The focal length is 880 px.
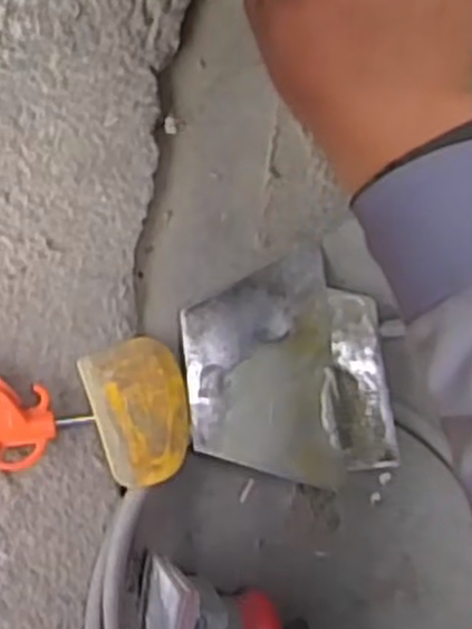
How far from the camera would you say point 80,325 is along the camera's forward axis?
0.624 meters

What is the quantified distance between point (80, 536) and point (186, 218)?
24.4 cm

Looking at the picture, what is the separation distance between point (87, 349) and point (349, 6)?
37.1 centimetres

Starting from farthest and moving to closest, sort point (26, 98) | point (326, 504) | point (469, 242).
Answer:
point (326, 504) > point (26, 98) > point (469, 242)

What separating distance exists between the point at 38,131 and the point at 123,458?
0.772 ft

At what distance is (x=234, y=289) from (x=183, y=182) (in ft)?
0.286

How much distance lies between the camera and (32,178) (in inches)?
23.87

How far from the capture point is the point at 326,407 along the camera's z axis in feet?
2.107

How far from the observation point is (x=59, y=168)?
0.611 metres

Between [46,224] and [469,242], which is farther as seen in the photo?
[46,224]

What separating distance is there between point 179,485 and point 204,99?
0.288 metres

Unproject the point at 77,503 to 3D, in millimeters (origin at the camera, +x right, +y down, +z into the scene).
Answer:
(-115, 136, 635)

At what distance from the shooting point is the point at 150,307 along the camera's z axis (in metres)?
0.643

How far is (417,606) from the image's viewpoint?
0.691m

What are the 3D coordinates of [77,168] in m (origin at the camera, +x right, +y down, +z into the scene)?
(-0.112, -0.104, 0.614)

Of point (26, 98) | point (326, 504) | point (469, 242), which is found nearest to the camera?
point (469, 242)

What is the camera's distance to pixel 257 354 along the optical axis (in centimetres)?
63.9

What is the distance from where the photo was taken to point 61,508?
2.075 ft

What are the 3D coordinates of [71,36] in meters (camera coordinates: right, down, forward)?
(-0.115, -0.195, 0.603)

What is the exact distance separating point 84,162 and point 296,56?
313mm

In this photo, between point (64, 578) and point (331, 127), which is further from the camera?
point (64, 578)

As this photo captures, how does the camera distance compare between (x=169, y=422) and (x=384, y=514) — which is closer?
(x=169, y=422)

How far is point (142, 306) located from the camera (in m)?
0.643
